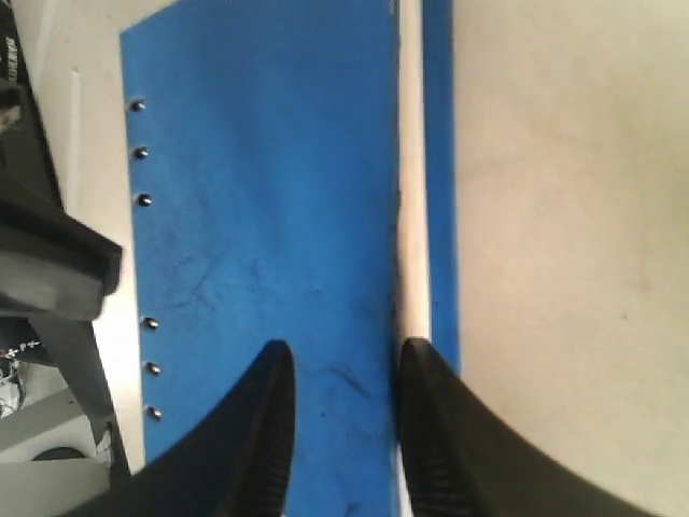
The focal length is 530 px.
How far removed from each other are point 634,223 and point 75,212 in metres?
0.351

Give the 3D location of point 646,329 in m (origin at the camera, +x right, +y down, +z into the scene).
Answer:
(0.058, 0.018, 0.103)

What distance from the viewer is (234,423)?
3.26 inches

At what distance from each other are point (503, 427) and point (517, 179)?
59 mm

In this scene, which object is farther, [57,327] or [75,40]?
[57,327]

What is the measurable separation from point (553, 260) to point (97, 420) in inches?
22.06

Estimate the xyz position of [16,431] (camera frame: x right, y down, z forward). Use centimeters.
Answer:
(-35.8, 21.3, 58.8)

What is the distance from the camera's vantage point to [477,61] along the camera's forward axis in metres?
0.125

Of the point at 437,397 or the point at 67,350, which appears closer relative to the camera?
the point at 437,397

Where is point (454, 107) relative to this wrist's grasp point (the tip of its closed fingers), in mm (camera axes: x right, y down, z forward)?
(26, -66, 11)

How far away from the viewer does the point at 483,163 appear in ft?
0.413

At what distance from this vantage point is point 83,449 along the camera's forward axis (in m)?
0.556

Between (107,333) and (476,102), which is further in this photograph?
(107,333)

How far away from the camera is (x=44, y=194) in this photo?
1.266ft

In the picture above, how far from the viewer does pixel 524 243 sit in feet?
0.393

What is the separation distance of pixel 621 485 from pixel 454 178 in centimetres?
7.6

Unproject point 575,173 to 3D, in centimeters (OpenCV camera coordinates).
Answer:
(4.8, -1.3, 11.0)

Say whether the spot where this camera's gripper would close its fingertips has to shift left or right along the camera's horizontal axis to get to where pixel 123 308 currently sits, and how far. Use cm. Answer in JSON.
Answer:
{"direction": "left", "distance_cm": 12.7}

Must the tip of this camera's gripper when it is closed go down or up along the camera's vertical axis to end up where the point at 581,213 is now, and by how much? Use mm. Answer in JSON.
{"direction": "up", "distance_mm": 39}

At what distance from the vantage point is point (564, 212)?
11.3 centimetres

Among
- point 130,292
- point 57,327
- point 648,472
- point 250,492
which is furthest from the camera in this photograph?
point 57,327

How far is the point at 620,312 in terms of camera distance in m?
0.106

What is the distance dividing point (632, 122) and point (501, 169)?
29 mm

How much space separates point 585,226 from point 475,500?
67 mm

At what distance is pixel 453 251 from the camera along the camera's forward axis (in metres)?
0.139

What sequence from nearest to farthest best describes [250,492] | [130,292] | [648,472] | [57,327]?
1. [250,492]
2. [648,472]
3. [130,292]
4. [57,327]

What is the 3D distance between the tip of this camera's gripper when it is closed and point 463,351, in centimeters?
3.2
